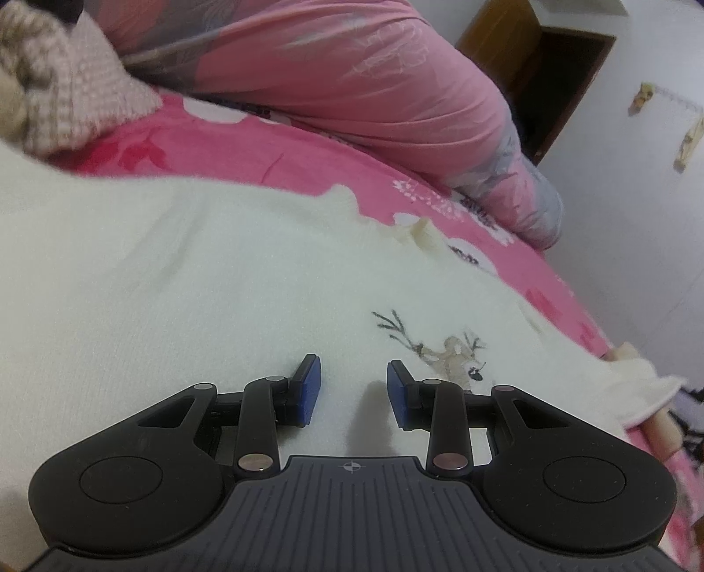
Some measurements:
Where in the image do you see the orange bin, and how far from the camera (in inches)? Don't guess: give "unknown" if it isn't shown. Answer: unknown
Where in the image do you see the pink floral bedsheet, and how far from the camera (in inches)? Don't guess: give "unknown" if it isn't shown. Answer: (263, 149), 14 in
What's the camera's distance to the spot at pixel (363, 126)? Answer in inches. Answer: 20
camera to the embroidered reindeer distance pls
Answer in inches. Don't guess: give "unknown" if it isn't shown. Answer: 9
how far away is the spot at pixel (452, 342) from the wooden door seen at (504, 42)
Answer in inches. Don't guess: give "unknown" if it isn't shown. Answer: 97
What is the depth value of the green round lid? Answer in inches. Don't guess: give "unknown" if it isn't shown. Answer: unknown
